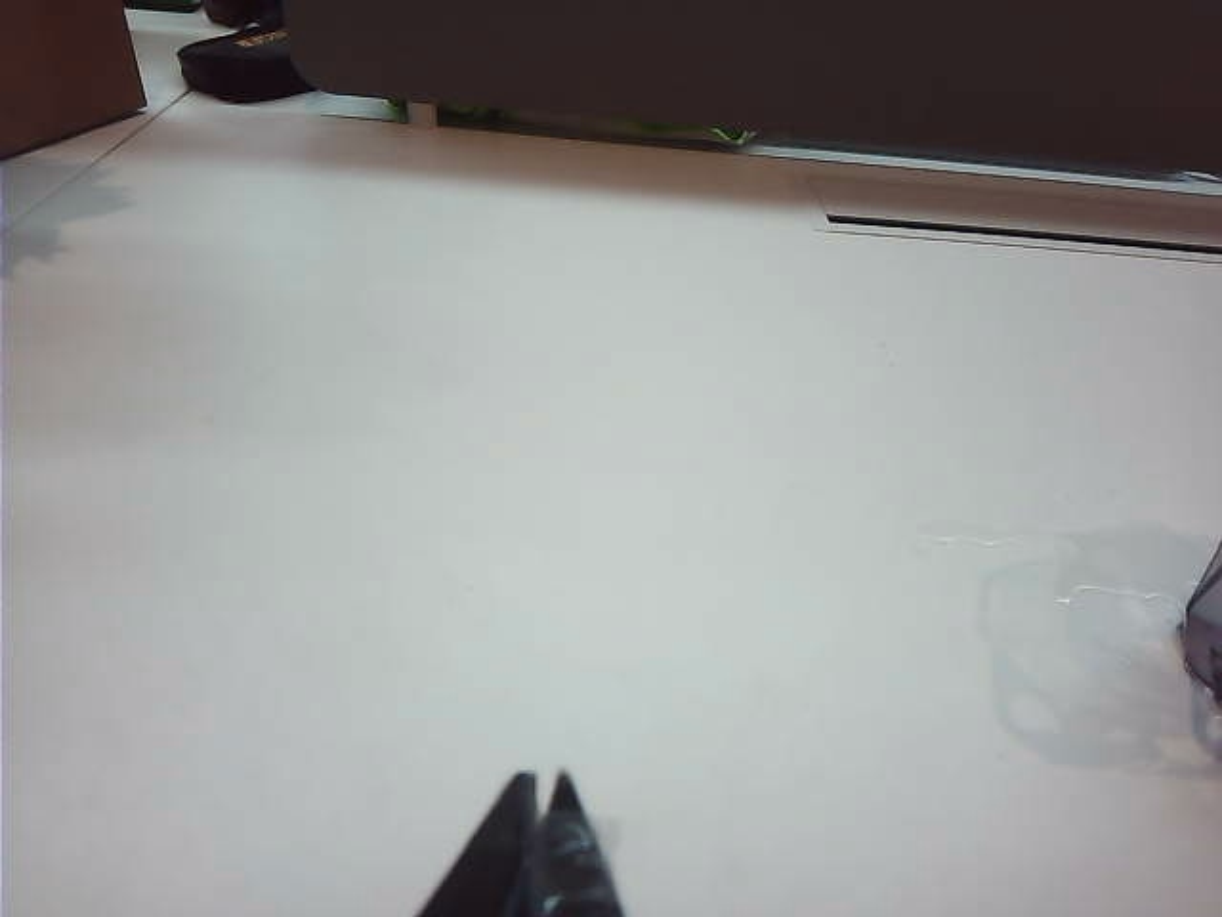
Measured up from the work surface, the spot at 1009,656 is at 0.0 cm.
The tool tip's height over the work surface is 15.4 cm.
